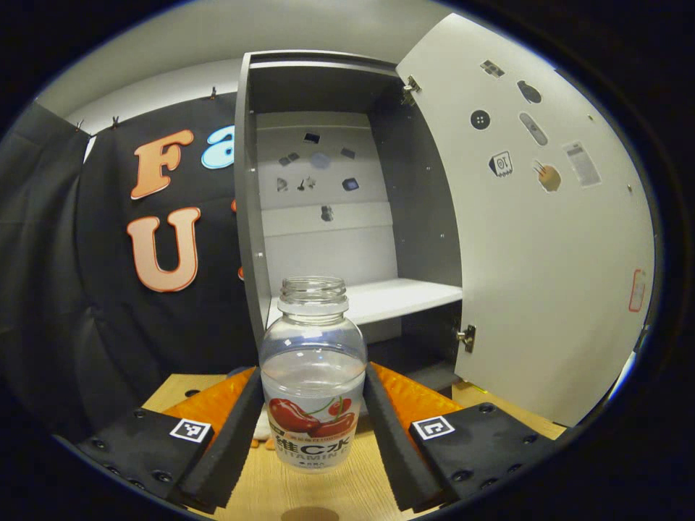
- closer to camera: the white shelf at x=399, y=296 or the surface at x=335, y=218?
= white shelf at x=399, y=296
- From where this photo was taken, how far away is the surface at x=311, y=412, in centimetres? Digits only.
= 9.8
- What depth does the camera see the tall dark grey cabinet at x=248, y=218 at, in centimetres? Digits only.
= 27.0
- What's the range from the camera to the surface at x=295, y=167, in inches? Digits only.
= 22.9
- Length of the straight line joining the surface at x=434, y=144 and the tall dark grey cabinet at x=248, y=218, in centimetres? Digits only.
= 39.4
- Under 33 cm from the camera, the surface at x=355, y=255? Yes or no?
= No.
